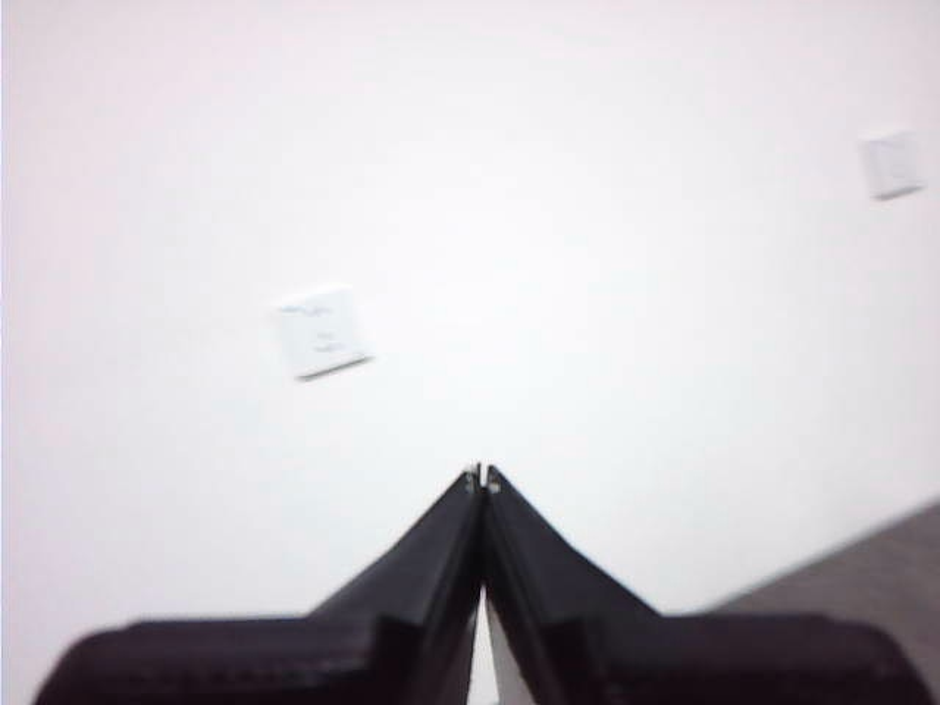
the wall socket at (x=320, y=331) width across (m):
0.094
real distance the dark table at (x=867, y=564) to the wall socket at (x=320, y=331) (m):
0.780
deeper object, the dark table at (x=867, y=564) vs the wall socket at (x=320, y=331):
dark table
